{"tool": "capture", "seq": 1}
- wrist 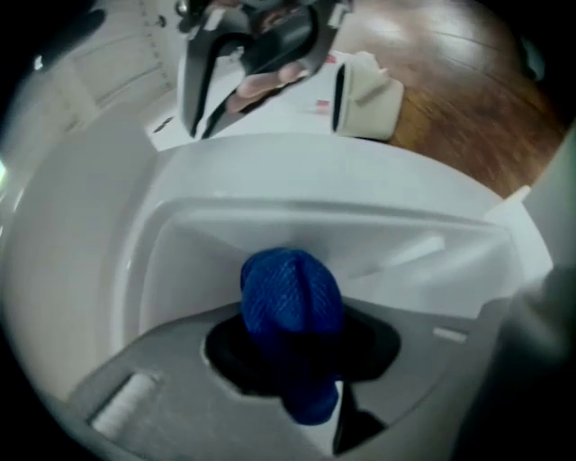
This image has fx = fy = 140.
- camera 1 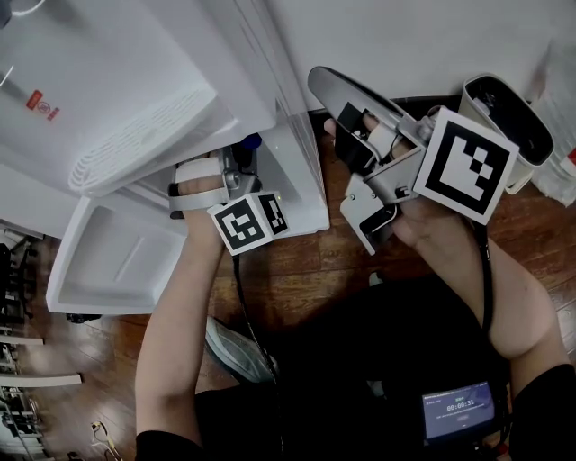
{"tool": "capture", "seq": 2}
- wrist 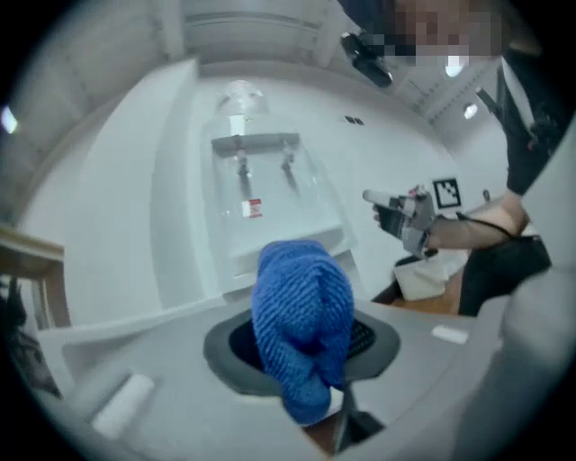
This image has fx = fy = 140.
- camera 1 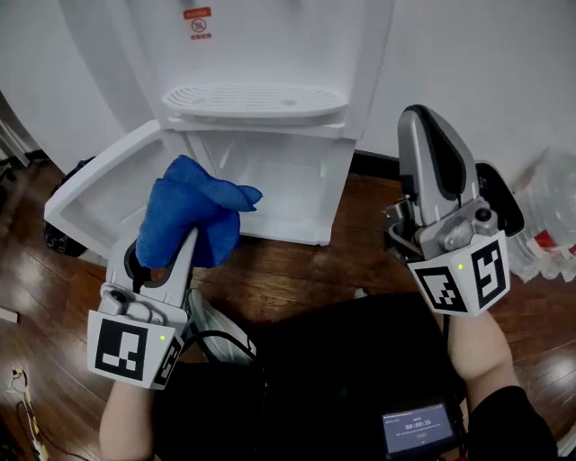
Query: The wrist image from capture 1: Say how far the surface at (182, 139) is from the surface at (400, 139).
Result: ~90.6 cm
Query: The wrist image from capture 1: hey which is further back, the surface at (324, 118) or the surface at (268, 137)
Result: The surface at (324, 118)
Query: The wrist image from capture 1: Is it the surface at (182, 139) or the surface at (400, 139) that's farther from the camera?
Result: The surface at (182, 139)
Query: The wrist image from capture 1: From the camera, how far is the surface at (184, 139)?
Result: ~49.5 cm
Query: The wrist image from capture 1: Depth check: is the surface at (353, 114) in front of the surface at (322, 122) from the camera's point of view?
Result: Yep
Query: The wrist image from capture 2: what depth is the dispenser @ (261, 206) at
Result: ~29.1 cm
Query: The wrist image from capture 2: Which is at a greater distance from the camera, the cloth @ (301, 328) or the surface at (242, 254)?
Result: The surface at (242, 254)
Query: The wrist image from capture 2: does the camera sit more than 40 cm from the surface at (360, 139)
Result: Yep
